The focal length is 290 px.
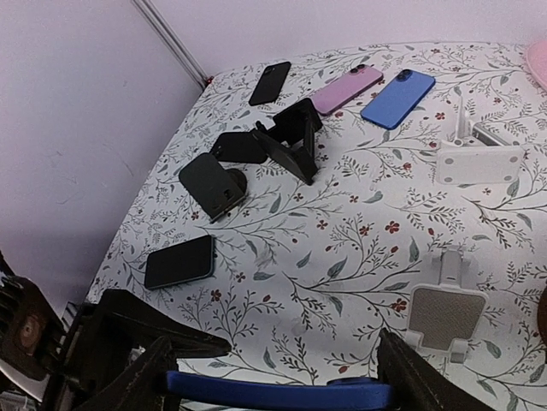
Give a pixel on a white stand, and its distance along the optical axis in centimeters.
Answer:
(479, 158), 26.6 centimeters

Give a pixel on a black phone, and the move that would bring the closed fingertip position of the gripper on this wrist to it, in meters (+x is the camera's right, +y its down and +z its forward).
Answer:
[179, 261], offset (-0.154, 0.041, 0.355)

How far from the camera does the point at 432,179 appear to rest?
1.112 ft

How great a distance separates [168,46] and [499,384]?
984 millimetres

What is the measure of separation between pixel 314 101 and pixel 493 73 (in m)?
0.34

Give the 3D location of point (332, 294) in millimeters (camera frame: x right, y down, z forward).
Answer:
(68, 106, 324)

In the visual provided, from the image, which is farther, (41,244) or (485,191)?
(41,244)

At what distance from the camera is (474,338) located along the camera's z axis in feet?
0.73

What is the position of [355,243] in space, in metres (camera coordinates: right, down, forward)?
(0.100, 0.048, 0.345)

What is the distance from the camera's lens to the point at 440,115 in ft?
1.25

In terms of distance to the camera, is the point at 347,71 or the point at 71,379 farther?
the point at 347,71

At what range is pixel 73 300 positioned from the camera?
575 mm

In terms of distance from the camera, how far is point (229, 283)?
0.40 meters

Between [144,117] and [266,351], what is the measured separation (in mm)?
658

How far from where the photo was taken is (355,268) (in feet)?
1.08

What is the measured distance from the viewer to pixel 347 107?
47.8 cm

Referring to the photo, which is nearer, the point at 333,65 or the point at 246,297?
the point at 246,297

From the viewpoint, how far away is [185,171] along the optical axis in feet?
1.41

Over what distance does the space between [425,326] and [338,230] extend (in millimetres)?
173
